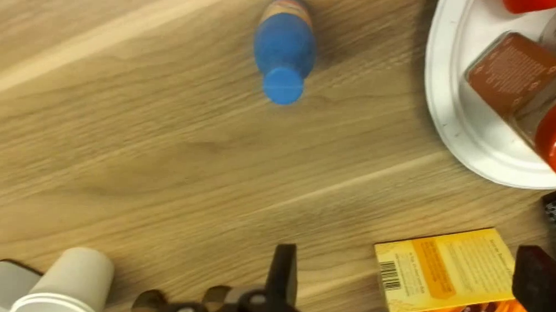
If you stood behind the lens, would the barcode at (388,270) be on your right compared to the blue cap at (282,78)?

Yes.

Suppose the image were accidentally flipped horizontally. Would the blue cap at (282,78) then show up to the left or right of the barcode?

Right.

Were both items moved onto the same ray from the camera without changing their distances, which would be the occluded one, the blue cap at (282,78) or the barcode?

The barcode.

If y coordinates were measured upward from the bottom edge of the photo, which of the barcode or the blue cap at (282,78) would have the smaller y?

The barcode.

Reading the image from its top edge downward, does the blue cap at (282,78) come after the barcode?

No.

